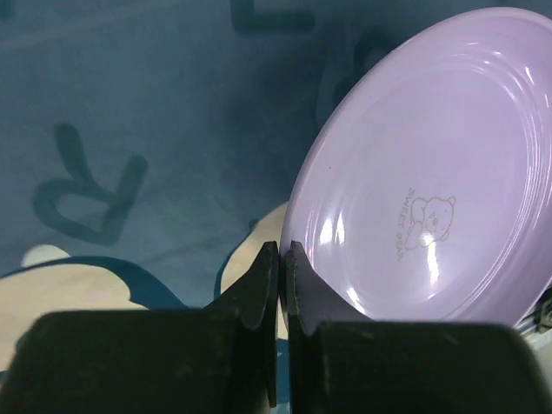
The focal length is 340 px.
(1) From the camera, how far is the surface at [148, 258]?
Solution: around 20.5 centimeters
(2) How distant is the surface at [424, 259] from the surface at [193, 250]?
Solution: around 13.7 centimeters
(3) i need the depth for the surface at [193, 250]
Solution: around 21.3 centimeters
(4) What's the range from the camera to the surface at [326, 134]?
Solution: around 12.1 centimeters
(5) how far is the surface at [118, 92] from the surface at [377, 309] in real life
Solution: around 17.2 centimeters
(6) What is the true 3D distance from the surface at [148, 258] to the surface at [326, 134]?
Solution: around 13.9 centimeters
